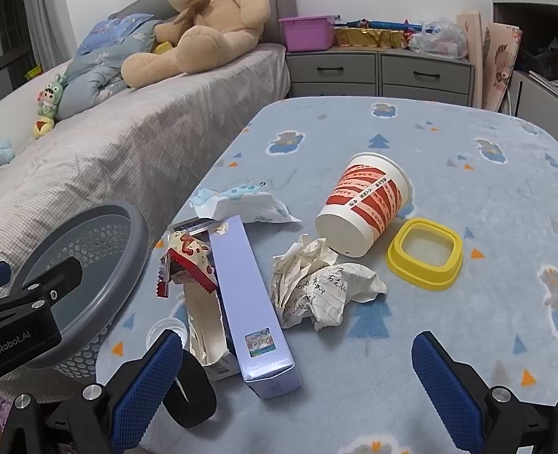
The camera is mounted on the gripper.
[INFO] distance from camera to the table located at column 507, row 230: 24.2cm
[INFO] depth at the red-and-white paper cup located at column 365, row 204: 22.7cm
[INFO] 3D distance between the red-and-white paper cup located at column 365, row 204 and the purple carton located at column 251, row 295: 11.7cm
[INFO] more remote of the crumpled paper ball located at column 321, row 286 and the tissue packet located at column 246, row 206: The tissue packet
[INFO] the purple carton located at column 251, row 295 z distance from camera: 18.8cm
[INFO] the torn snack wrapper located at column 188, row 262 distance from viewpoint: 18.6cm
[INFO] the surface at column 189, row 31 depth: 80.2cm
[INFO] true distance the tissue packet located at column 246, row 206 to the surface at column 342, row 183: 9.0cm
